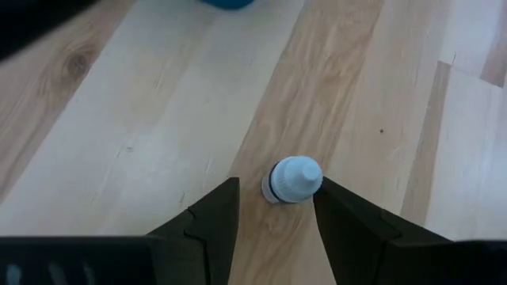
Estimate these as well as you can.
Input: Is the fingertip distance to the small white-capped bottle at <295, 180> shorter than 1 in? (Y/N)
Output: Y
